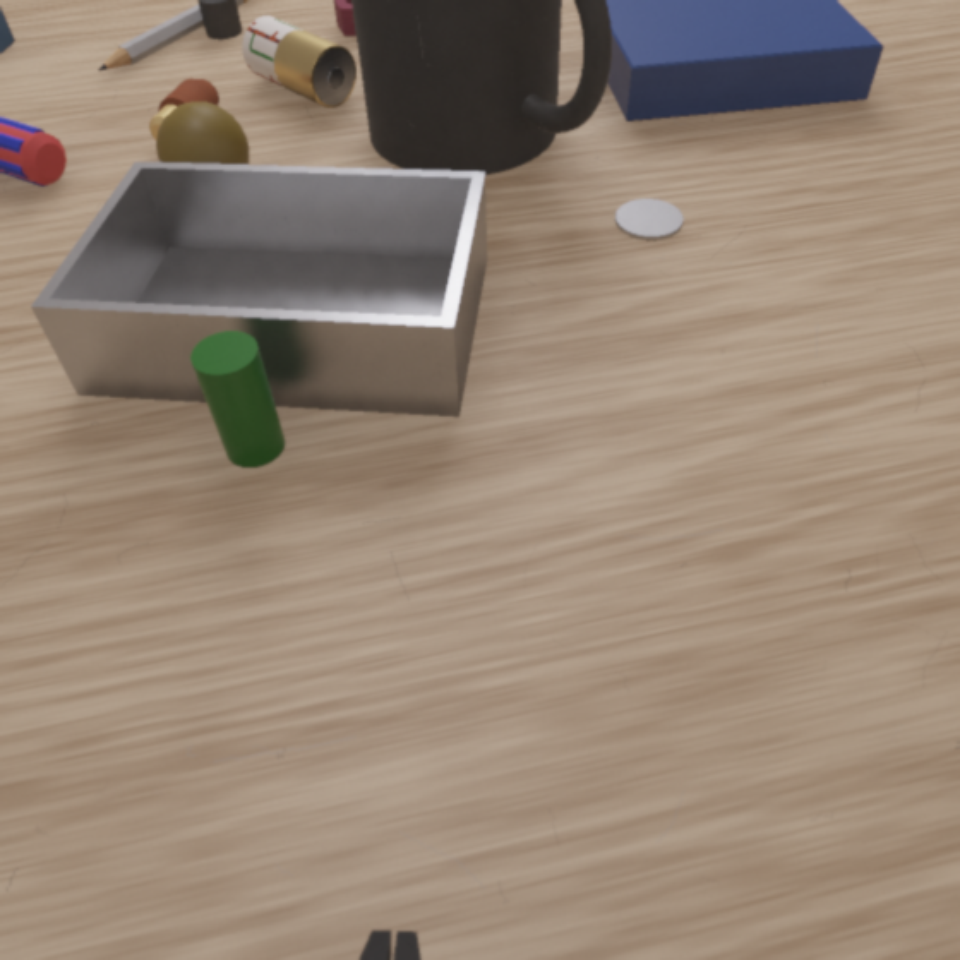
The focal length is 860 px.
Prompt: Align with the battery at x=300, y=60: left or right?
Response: From the hand's current position, the battery at x=300, y=60 is to the left.

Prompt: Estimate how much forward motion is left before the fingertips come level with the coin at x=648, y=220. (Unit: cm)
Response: The axial distance from the jaws to the coin at x=648, y=220 is 21.2 cm.

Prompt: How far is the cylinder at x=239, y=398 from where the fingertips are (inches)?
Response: Measured from the fingertips, the cylinder at x=239, y=398 is 5.5 in away.

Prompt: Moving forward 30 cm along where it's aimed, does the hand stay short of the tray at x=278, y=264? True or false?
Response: False

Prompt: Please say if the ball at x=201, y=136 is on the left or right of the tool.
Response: To center on the ball at x=201, y=136, the arm must translate left.

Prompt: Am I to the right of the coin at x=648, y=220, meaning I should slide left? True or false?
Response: False

